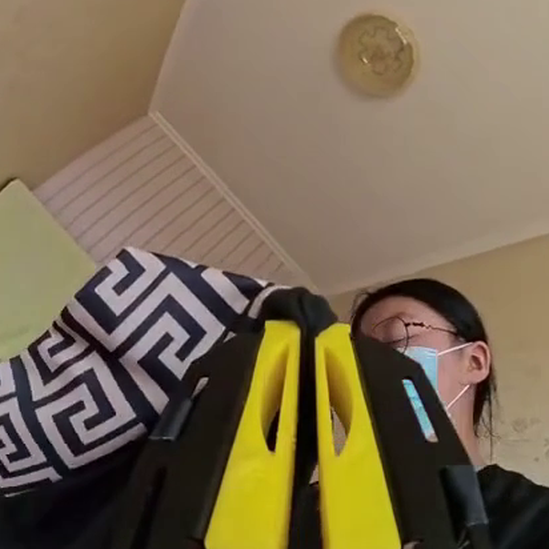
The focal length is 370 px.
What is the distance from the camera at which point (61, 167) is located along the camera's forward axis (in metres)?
2.93

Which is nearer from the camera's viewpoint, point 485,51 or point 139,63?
point 485,51

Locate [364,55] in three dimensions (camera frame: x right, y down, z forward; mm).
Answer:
(491, -1310, 1995)

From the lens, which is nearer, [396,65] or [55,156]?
[396,65]

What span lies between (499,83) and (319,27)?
1092 millimetres

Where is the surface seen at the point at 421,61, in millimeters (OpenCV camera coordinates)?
(783, -1223, 1844)

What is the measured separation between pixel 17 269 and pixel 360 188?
2446 millimetres

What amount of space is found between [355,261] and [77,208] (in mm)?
2362

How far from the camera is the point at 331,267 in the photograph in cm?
334.9

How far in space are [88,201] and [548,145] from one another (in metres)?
3.30

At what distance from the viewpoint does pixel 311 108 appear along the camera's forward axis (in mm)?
2452

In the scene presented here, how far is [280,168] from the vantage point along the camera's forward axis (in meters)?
2.98

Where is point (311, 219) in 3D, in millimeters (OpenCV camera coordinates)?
(300, -467, 3128)

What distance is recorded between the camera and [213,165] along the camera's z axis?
136.22 inches

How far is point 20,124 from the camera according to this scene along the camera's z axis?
2034 millimetres

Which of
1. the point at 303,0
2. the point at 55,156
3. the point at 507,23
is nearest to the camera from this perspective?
the point at 507,23

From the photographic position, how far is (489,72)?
1644mm

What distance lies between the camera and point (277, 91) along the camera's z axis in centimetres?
251.5

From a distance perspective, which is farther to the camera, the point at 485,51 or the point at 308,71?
the point at 308,71

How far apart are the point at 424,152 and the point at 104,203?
8.244ft

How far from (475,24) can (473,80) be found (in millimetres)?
312

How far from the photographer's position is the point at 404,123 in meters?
2.14

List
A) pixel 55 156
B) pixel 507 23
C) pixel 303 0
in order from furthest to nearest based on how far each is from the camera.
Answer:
pixel 55 156, pixel 303 0, pixel 507 23
